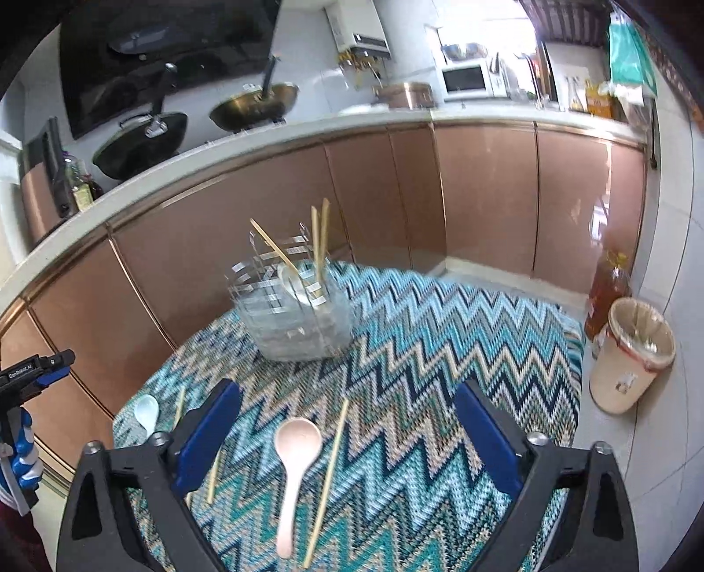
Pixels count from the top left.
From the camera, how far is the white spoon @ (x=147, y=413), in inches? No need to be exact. 12 in
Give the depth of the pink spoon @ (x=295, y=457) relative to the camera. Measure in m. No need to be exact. 0.24 m
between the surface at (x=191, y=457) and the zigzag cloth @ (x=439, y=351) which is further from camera the zigzag cloth @ (x=439, y=351)
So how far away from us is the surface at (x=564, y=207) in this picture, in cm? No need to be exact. 71 cm
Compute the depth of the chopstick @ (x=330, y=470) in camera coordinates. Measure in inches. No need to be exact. 9 in
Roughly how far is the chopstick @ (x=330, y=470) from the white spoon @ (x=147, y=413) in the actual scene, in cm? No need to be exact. 31 cm
